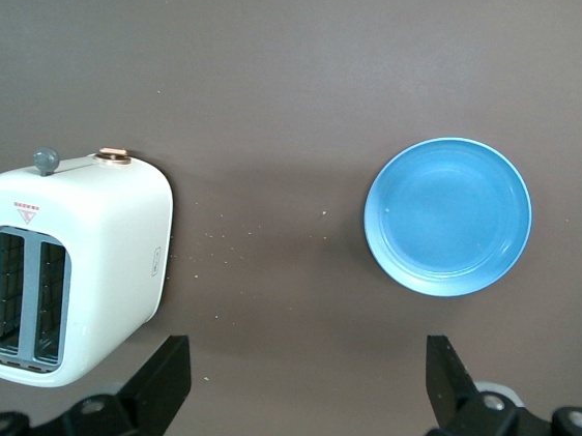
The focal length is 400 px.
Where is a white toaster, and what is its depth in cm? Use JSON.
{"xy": [86, 221], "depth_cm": 37.2}
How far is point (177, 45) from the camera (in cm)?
49.0
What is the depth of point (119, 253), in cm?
40.8
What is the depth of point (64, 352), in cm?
38.4
